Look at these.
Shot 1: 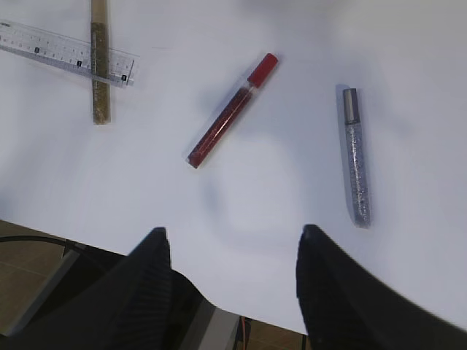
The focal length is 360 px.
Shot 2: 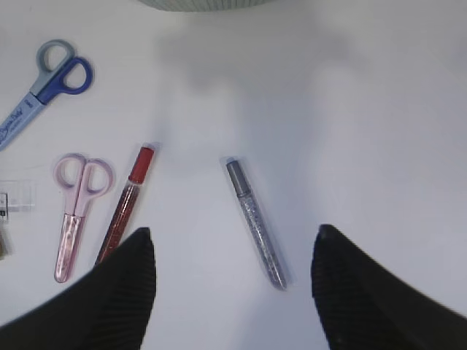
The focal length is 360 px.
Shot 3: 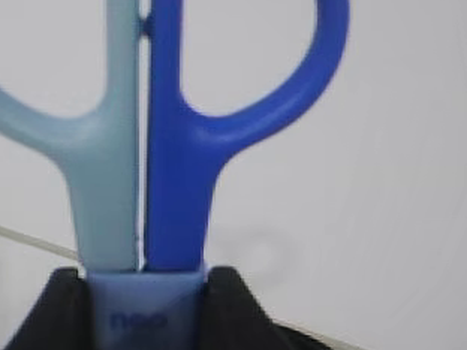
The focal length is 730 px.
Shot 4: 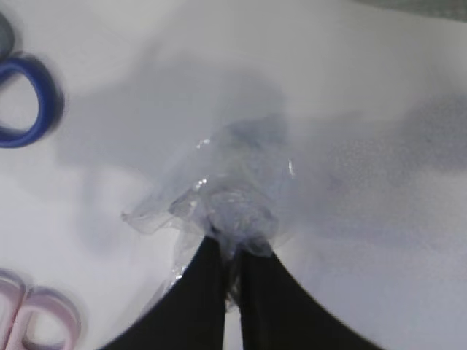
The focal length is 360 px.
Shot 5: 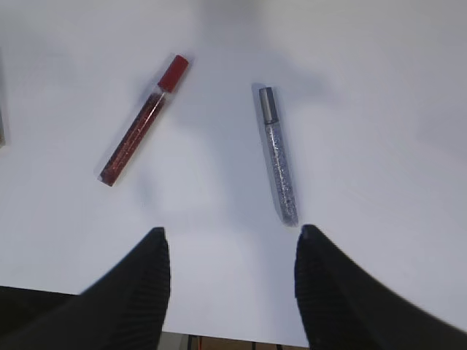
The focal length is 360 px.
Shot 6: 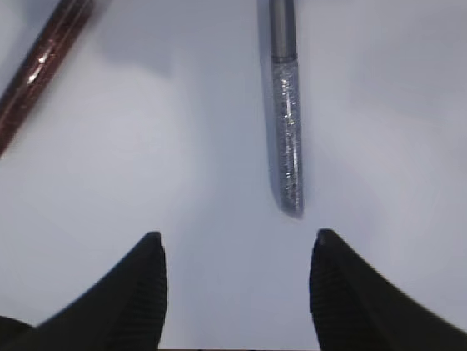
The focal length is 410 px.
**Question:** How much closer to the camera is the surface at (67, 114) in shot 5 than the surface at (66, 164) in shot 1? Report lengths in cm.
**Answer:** 4.8 cm

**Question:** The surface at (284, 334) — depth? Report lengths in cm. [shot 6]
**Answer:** approximately 30.7 cm

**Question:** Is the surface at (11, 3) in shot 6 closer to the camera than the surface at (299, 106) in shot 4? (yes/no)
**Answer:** no

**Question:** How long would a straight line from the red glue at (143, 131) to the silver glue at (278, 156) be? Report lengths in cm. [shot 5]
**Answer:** approximately 12.3 cm

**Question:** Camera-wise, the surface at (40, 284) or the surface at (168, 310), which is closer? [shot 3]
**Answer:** the surface at (168, 310)

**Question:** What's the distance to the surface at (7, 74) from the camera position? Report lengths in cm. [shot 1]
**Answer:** approximately 37.2 cm

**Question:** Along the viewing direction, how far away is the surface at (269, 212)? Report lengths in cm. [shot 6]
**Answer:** approximately 26.1 cm

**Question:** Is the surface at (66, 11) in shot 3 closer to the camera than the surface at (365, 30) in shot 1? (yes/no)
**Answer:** no

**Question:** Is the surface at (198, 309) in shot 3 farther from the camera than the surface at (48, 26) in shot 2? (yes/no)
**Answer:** no

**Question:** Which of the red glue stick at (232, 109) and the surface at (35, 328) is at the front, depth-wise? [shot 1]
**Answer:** the surface at (35, 328)

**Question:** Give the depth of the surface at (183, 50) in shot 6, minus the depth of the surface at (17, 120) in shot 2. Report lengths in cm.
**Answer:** -12.0 cm

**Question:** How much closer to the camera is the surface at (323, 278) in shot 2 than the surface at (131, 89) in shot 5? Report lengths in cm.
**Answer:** 21.6 cm

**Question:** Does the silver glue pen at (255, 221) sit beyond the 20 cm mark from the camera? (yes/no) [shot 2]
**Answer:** yes

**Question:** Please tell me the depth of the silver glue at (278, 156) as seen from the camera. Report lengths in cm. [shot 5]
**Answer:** approximately 32.4 cm

